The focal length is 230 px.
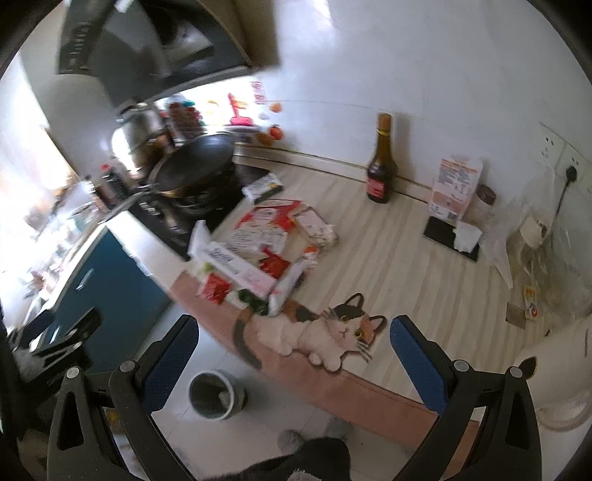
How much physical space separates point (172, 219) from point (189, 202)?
0.383 feet

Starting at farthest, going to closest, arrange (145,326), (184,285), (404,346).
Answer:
1. (145,326)
2. (184,285)
3. (404,346)

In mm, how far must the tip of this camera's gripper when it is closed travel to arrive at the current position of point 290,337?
324

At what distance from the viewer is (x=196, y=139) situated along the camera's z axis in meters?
0.708

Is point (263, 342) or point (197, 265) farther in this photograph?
point (197, 265)

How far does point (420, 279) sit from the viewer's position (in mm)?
439

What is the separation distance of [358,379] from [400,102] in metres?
0.575

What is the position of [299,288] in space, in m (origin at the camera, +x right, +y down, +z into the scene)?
(0.010, 0.079, 0.483)

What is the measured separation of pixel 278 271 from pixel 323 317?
14.2 centimetres

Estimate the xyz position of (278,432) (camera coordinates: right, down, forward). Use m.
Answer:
(-0.083, 0.908, 0.879)

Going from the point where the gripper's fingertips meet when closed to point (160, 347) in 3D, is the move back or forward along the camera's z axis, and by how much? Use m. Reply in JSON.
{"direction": "back", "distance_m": 0.052}

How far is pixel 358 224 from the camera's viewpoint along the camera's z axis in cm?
55.1

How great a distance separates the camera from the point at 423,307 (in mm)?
405

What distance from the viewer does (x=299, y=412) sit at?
929mm

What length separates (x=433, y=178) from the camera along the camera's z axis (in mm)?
467

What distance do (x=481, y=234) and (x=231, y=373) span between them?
126.6 cm

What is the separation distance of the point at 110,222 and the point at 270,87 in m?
0.925

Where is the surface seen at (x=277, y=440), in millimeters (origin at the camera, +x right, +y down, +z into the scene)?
(-88, 949, 852)

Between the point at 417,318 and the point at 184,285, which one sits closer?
the point at 417,318

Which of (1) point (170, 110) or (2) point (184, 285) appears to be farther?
(1) point (170, 110)

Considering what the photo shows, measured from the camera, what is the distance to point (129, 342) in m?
1.146

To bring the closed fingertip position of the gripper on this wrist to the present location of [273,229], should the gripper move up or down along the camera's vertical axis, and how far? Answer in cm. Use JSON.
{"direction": "up", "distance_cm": 9.1}

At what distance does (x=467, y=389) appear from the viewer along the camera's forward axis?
5.0 centimetres

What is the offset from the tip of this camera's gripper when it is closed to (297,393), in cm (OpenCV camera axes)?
(0.3, 22.4, 23.2)

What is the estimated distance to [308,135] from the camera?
61.8cm

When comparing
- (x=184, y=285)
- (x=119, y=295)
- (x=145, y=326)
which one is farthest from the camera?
(x=145, y=326)

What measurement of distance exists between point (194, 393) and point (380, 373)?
923mm
